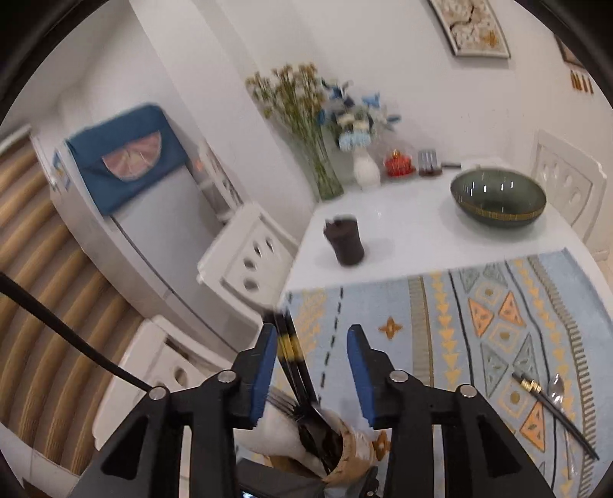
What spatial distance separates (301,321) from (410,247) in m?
0.292

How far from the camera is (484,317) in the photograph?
0.300 metres

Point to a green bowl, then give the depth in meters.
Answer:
(498,199), 0.428 meters

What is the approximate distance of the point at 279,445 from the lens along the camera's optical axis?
17.7 cm

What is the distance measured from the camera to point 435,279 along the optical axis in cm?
40.5

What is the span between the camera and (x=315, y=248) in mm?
658

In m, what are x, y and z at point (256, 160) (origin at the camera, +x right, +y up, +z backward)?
(-0.177, 0.380, -0.735)

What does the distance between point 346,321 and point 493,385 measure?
28.3cm

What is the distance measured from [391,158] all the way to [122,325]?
63.21 inches

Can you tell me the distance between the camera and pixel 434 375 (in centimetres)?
27.4

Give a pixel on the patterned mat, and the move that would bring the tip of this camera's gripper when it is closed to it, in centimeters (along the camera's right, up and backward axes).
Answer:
(421, 318), offset (19.0, -4.2, -23.1)

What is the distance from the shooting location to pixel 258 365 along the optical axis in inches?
3.40

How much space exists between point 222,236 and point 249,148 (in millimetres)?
351

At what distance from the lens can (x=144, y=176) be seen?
28.74 inches

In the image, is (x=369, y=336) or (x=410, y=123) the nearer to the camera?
(x=369, y=336)

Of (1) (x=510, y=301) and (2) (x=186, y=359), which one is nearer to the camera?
(1) (x=510, y=301)

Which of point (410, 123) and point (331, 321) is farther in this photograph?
point (410, 123)

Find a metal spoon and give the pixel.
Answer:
(557, 391)

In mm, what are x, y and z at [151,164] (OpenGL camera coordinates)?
(-654, 448, -756)

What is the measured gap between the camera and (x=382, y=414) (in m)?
0.062
